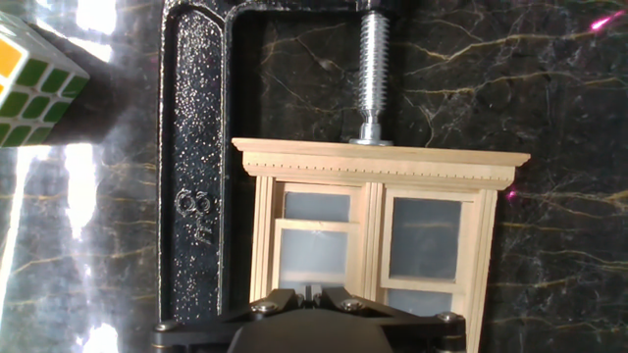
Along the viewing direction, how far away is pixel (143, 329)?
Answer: 27.6 centimeters.
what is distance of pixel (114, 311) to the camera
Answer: 27.6 centimeters.
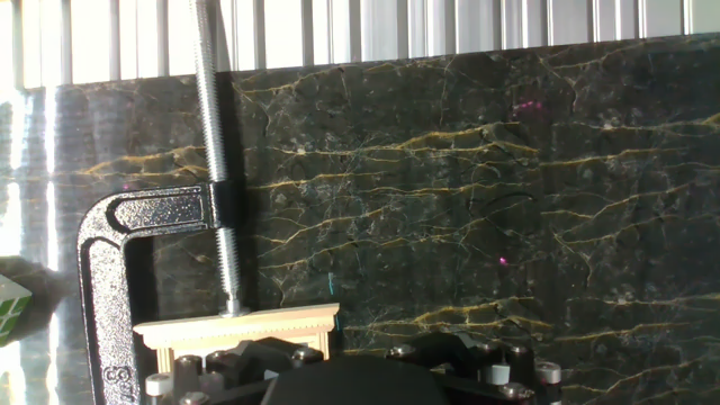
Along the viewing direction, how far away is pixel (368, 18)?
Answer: 43.1 centimeters.
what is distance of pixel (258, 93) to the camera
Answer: 42.8 centimeters.
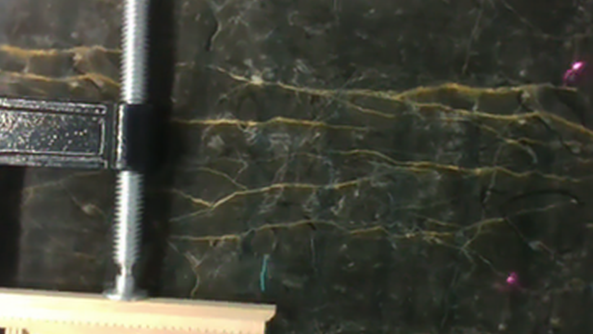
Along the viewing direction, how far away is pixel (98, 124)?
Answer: 41.2 centimeters.
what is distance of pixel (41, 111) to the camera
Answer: 41.5 centimeters.
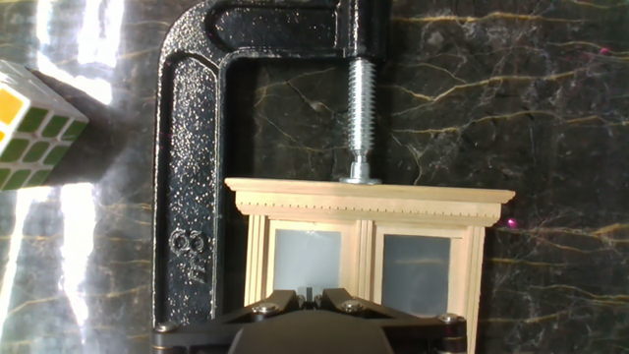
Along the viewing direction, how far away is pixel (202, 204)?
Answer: 26.4 centimeters.
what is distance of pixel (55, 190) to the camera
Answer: 27.9 centimeters.
